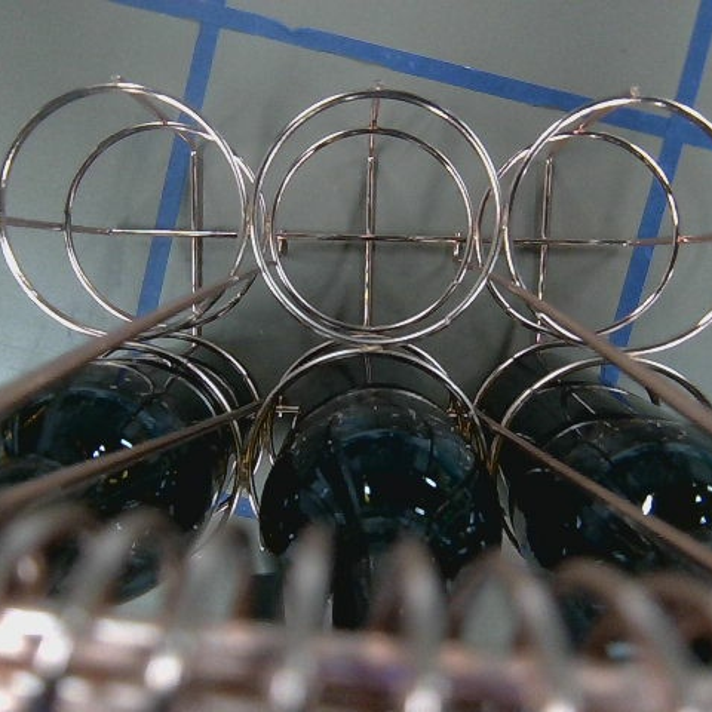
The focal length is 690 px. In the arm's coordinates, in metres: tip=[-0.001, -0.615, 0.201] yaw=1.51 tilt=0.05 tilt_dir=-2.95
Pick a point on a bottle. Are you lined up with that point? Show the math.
Bottle: at (377, 466)
Spot straight below the gripper: (378, 452)
Offset right in the picture ≈ -0.005 m
Offset up in the picture ≈ 0.031 m (as if seen from straight overhead; perspective puts the point's pixel below the landing spot)
Picture right, in the arm's axes = (cos(yaw), sin(yaw)) = (cos(1.51), sin(1.51)) = (0.061, 0.998)
Picture up, in the arm's axes = (-sin(yaw), cos(yaw)) = (-0.998, 0.061)
Move = offset right × picture right + offset up × picture up = -0.005 × (0.061, 0.998) + 0.031 × (-0.998, 0.061) = (-0.031, -0.003) m
New position = tip + move = (-0.001, -0.615) + (-0.031, -0.003) = (-0.032, -0.618) m
Distance to move = √((-0.031)² + (-0.003)²) = 0.031 m
Lined up (within 0.02 m)? 0.031 ≥ 0.02, so no
